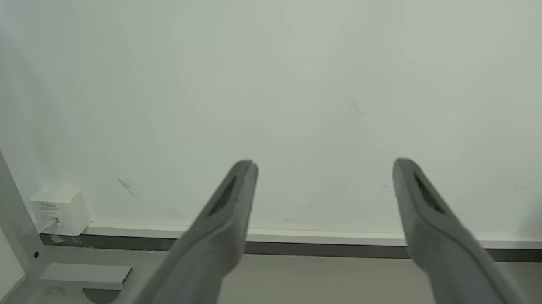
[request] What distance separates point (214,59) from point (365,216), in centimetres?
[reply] ~43.2 centimetres
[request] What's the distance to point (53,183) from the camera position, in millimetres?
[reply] Roughly 743 millimetres from the viewpoint.
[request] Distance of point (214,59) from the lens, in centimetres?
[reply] Its depth is about 57.7 centimetres.
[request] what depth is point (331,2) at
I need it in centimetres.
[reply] I'd say 50.8 centimetres.
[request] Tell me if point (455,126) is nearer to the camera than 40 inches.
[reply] Yes.
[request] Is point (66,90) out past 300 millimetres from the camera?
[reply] Yes.
